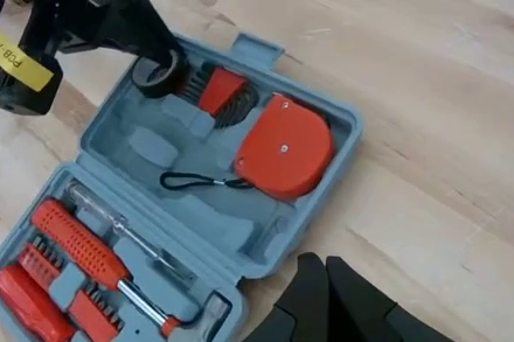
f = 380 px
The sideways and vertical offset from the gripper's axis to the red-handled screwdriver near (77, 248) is 16.8 cm left and 6.5 cm down.
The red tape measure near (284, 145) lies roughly 14.5 cm from the fingertips.
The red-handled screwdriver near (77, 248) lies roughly 23.6 cm from the fingertips.
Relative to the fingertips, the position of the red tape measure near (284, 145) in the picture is higher.
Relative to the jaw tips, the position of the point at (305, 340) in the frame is lower.
